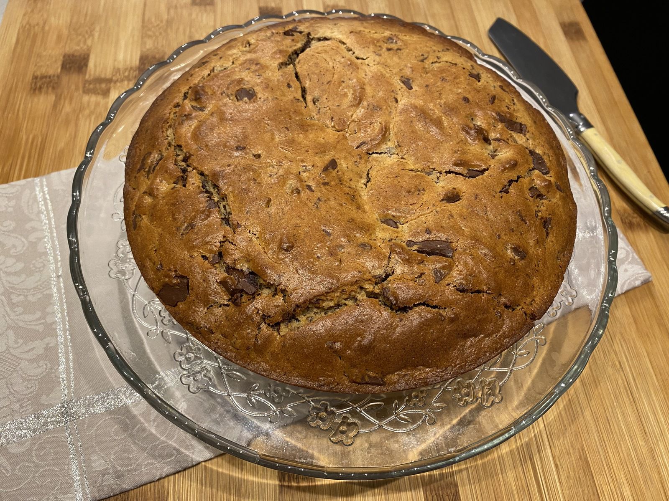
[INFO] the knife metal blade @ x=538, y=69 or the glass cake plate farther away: the knife metal blade
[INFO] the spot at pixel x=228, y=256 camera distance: 41 centimeters
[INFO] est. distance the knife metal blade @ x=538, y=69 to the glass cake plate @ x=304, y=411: 33 centimeters
